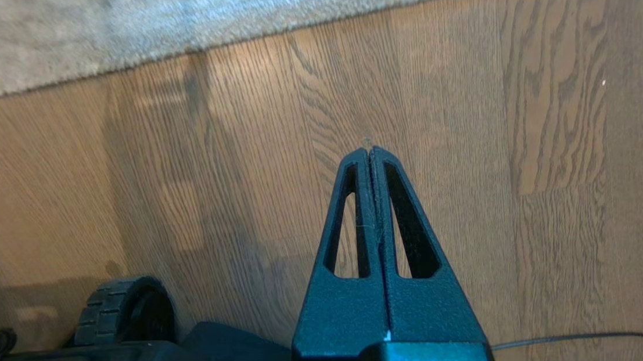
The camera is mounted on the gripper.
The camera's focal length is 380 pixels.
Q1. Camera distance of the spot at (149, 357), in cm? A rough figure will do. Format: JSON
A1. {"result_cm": 37}

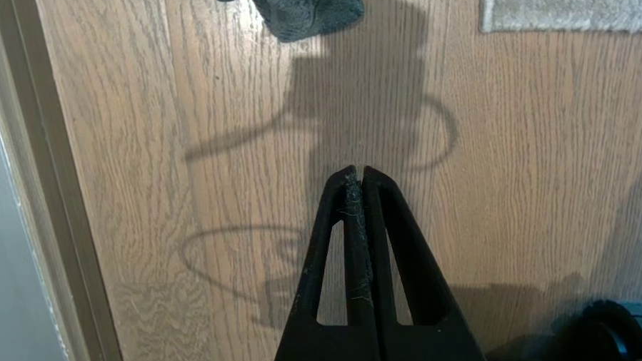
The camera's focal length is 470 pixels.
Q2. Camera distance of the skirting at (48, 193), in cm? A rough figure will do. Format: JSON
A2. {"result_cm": 43}

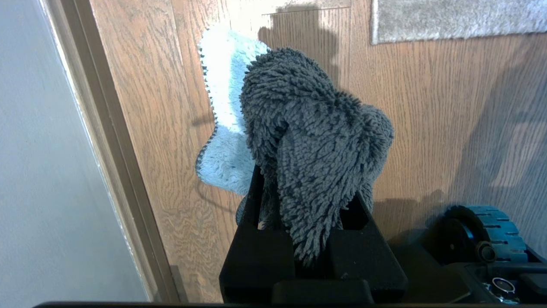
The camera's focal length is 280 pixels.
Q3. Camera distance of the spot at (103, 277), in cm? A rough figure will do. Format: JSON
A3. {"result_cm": 42}

